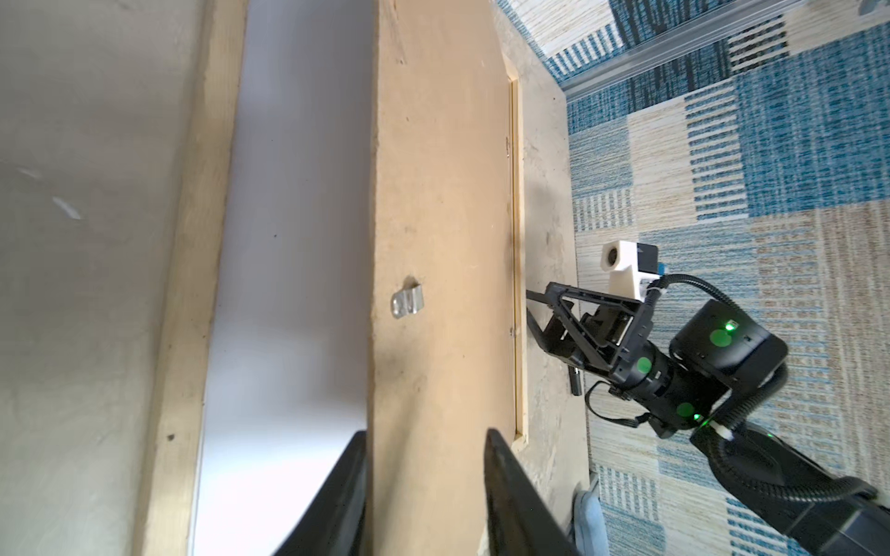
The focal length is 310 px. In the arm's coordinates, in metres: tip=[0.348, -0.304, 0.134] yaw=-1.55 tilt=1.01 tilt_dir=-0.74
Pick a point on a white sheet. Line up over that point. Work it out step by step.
White sheet: pixel (293, 241)
Spot straight below the gripper: (407, 442)
Offset right in the picture ≈ 0.007 m (measured parallel to the ground, though from here the point appears left of the landing spot)
Offset up in the picture ≈ 0.083 m
Picture right, in the arm's axes = (cos(yaw), sin(yaw)) = (cos(-1.55), sin(-1.55)) = (0.021, -1.000)
Picture up, in the arm's axes = (-sin(yaw), cos(yaw)) = (1.000, 0.021)
Move = offset right · picture right + offset up · picture up = 0.007 · (0.021, -1.000) + 0.083 · (1.000, 0.021) = (0.083, -0.005) m
Goal = tip + move = (0.348, -0.304) + (0.083, -0.005) = (0.431, -0.309) m
Length of the move = √(0.083² + (-0.005)²) = 0.083 m
Already lined up (within 0.02 m)? 0.083 ≥ 0.02, so no
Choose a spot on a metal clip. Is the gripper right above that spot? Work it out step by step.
Metal clip: pixel (407, 304)
Spot straight below the gripper: (407, 442)
Offset right in the picture ≈ 0.001 m
Offset up in the picture ≈ 0.041 m
Picture right, in the arm's axes = (cos(yaw), sin(yaw)) = (cos(-1.55), sin(-1.55)) = (0.021, -1.000)
Picture up, in the arm's axes = (-sin(yaw), cos(yaw)) = (1.000, 0.021)
Move = offset right · picture right + offset up · picture up = 0.001 · (0.021, -1.000) + 0.041 · (1.000, 0.021) = (0.041, 0.000) m
Goal = tip + move = (0.348, -0.304) + (0.041, 0.000) = (0.389, -0.304) m
Length of the move = √(0.041² + 0.000²) = 0.041 m
Lined up (within 0.02 m)? 0.041 ≥ 0.02, so no
